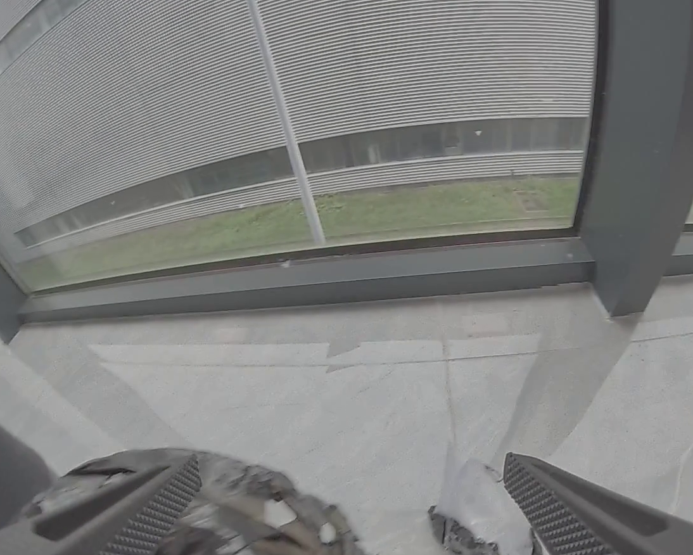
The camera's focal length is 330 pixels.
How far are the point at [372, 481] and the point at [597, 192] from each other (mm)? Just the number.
503

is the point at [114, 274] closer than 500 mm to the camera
Nope.

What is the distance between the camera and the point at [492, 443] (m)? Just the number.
0.325

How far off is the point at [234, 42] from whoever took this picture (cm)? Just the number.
38.1

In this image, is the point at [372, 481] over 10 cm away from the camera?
Yep.

